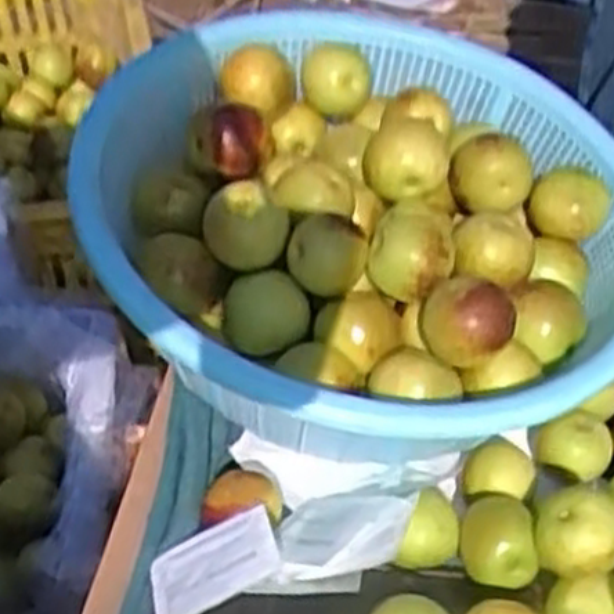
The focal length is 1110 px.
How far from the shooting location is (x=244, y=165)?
1.709 ft

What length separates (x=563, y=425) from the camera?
1.656 feet

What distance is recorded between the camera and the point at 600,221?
20.82 inches

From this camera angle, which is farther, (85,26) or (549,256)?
(85,26)

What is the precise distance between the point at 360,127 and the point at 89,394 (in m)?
0.270

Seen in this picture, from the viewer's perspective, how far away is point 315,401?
419 millimetres

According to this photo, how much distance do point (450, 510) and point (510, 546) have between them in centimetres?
3.4

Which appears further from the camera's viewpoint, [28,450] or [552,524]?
[28,450]

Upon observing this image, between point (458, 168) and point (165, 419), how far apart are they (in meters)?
0.186

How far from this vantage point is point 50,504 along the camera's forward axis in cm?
67.5

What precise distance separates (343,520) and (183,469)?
8.3 cm

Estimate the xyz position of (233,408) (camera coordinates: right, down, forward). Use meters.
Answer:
(-0.033, 0.046, 0.495)

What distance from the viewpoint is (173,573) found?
0.456 metres

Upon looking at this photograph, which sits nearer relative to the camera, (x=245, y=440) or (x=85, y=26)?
(x=245, y=440)

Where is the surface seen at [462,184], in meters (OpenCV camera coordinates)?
(0.077, -0.060, 0.546)

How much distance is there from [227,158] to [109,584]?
0.199m

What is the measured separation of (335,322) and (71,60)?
66.9cm

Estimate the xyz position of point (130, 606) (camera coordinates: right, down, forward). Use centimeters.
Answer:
(-7.3, 12.5, 45.7)

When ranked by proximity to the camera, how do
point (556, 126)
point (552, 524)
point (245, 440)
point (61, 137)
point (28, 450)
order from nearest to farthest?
point (552, 524), point (245, 440), point (556, 126), point (28, 450), point (61, 137)

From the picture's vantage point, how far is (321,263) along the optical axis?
0.484 metres

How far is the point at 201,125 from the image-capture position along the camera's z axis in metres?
0.526

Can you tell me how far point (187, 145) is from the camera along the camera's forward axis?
529 mm

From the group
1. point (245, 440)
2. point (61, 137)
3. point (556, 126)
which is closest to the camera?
point (245, 440)
